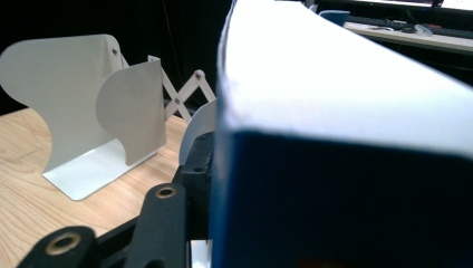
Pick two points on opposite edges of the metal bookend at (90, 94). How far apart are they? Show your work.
Physical span ≈ 19.2 cm
Edges: (64, 38), (126, 171)
Span in pixels = √((126 − 64)² + (171 − 38)²) = 147 px
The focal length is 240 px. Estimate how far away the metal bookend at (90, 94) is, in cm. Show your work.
Depth = focal length × physical span / span in pixels = 240 × 19.2 / 147 = 31.3 cm
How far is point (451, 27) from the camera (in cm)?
127.2
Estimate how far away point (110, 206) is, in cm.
30.1
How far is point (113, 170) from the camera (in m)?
0.351
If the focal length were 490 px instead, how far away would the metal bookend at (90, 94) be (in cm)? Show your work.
Depth = focal length × physical span / span in pixels = 490 × 19.2 / 147 = 64.0 cm
